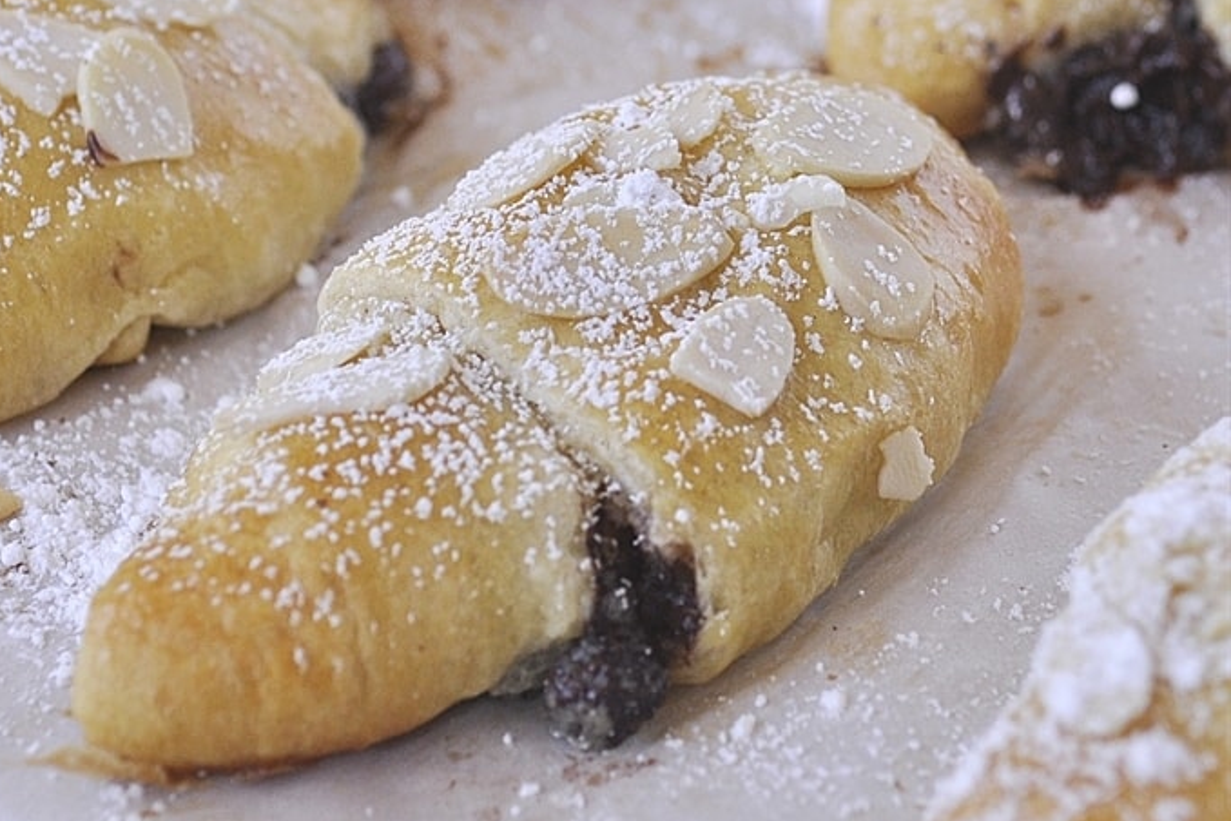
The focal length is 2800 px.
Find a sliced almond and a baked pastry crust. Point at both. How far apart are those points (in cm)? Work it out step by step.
Sliced almond: pixel (606, 249), depth ≈ 24.9 cm
Baked pastry crust: pixel (573, 430), depth ≈ 23.8 cm
Gap across the image ≈ 1.6 cm
Depth gap = 24.9 - 23.8 = 1.1 cm
Straight-line distance = √(gap across the image² + depth gap²) = √(1.6² + 1.1²) = 1.9 cm
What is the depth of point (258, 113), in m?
0.29
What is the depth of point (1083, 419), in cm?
26.9
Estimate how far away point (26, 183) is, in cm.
27.3
